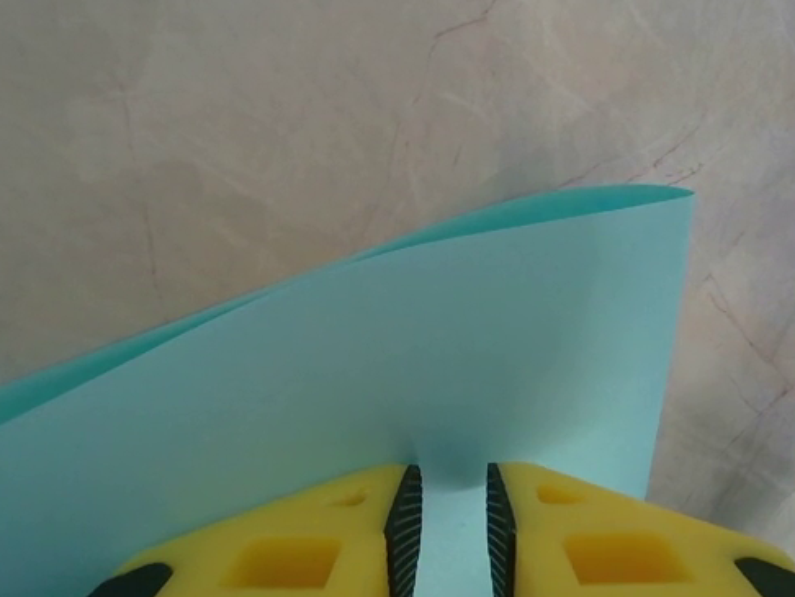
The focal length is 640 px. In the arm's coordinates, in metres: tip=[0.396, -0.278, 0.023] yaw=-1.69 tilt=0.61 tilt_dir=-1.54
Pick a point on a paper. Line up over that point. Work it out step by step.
Paper: at (503, 334)
Spot straight below the gripper: (439, 483)
Gap right in the picture ≈ 0.009 m
Gap up in the picture ≈ 0.022 m
Picture right, in the arm's axes = (cos(yaw), sin(yaw)) = (cos(-1.69), sin(-1.69)) = (-0.119, -0.993)
Picture up, in the arm's axes = (-sin(yaw), cos(yaw)) = (0.993, -0.119)
Move = gap right × picture right + gap up × picture up = 0.009 × (-0.119, -0.993) + 0.022 × (0.993, -0.119) = (0.021, -0.012) m
New position = tip + move = (0.396, -0.278) + (0.021, -0.012) = (0.417, -0.290) m
Distance to move = √(0.021² + (-0.012)²) = 0.024 m
Already lined up (within 0.02 m)? 0.024 ≥ 0.02, so no
